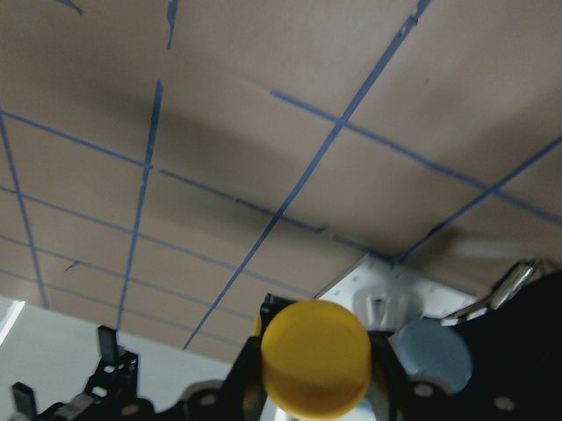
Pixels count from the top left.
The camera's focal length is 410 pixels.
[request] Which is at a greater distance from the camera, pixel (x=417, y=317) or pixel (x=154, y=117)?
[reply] pixel (x=417, y=317)
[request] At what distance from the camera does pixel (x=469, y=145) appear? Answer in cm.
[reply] 54.0cm
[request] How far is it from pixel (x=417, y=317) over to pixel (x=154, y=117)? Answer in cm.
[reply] 64.1cm
